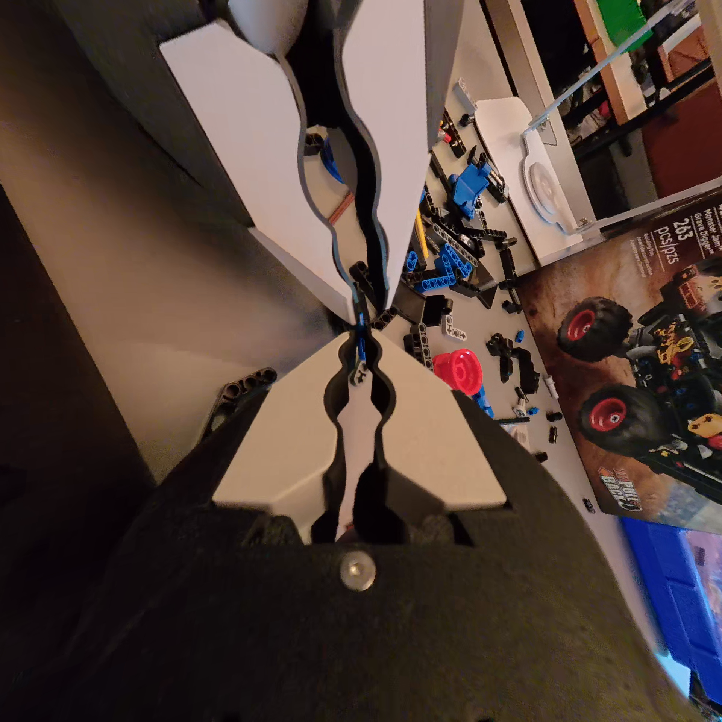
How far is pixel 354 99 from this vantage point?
0.275ft

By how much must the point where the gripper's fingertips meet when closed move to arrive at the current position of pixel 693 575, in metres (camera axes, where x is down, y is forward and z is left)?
(0.222, 0.140, -0.321)

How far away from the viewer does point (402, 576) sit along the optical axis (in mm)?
49

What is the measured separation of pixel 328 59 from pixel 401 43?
20mm

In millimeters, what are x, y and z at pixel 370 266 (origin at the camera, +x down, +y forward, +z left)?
(-41, 131, -4)

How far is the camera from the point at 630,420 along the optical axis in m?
0.267

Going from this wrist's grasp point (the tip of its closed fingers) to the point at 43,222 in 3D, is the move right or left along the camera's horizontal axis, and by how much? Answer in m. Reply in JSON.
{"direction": "left", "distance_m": 0.110}

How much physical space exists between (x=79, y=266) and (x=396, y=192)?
0.116 meters

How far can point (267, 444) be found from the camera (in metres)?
0.076

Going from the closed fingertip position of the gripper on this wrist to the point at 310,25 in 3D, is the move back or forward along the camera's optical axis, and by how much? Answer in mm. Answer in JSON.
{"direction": "back", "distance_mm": 72}

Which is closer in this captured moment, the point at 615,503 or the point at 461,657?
the point at 461,657

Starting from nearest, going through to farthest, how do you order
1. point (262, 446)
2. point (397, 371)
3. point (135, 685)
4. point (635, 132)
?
point (135, 685) < point (262, 446) < point (397, 371) < point (635, 132)

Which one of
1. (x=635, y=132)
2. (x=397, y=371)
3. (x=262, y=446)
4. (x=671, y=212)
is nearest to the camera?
(x=262, y=446)

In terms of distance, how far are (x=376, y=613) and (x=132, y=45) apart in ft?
0.382

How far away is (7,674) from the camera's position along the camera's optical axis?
0.234 ft

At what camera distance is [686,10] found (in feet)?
7.419

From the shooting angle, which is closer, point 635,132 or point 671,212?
point 671,212

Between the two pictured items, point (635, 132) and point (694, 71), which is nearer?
point (635, 132)

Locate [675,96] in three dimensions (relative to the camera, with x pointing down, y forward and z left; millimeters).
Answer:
(-792, 905, -940)

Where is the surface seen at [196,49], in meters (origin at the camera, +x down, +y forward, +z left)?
(-0.069, 0.067, 0.036)

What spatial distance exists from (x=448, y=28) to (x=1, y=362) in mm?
151

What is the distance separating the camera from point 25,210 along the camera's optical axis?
4.03 inches

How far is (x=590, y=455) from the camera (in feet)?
0.990

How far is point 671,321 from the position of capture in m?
0.225

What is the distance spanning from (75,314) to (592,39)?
1870 mm

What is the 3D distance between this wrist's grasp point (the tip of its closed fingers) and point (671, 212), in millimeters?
239

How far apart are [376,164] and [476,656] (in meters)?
0.117
